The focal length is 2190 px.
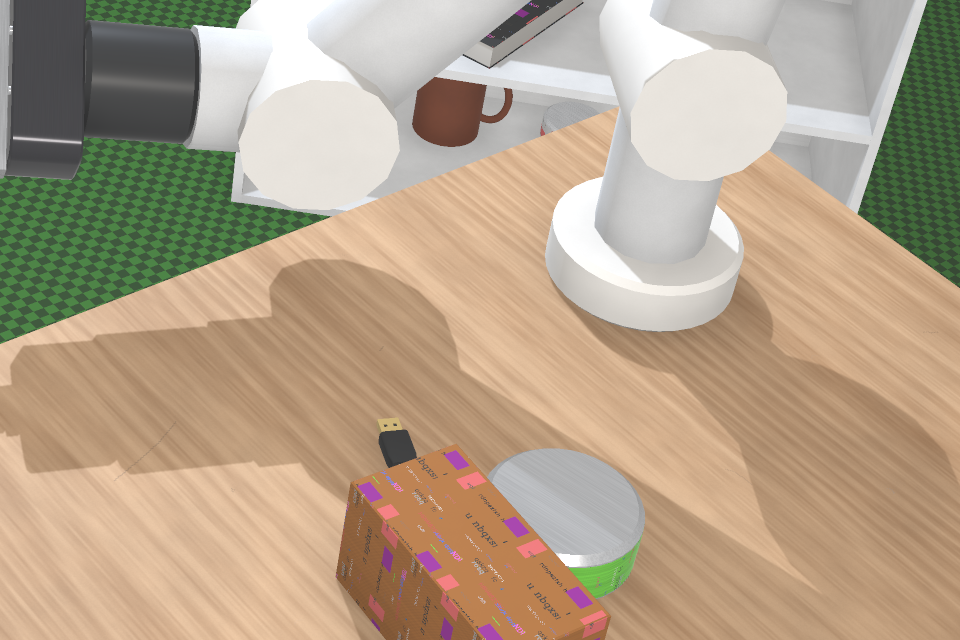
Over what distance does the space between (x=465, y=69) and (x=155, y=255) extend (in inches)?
17.07

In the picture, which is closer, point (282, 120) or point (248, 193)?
point (282, 120)

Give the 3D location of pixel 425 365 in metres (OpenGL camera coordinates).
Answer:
(-0.031, -0.026, -1.237)

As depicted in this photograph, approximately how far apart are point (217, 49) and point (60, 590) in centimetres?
31.2

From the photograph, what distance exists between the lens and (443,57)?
119.2 cm

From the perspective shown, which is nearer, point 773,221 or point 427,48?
point 427,48

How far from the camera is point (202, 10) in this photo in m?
3.06

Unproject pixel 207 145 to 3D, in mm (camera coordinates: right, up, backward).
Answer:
(-151, 97, -1213)

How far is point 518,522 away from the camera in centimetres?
105.4

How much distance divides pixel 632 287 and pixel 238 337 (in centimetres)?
22.9

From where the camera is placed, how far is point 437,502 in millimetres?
1056

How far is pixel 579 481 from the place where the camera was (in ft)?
3.71

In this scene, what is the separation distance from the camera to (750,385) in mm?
1267

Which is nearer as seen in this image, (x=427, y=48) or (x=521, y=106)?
(x=427, y=48)

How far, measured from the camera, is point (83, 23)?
1.18 meters

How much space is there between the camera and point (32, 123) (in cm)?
115.9

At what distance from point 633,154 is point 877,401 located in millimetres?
203
